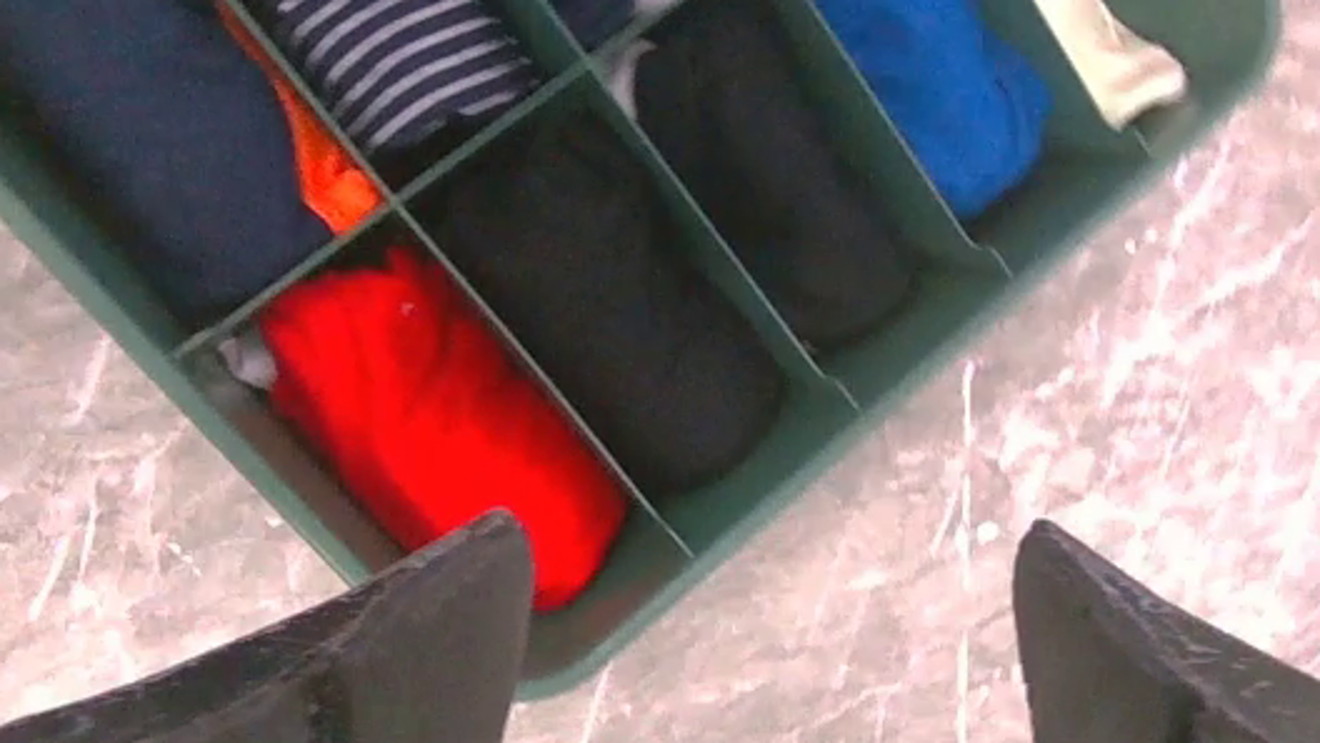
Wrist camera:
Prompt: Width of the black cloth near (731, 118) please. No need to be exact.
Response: around 40mm

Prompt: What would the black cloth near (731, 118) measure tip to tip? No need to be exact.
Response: around 102mm

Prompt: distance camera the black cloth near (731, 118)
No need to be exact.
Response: around 289mm

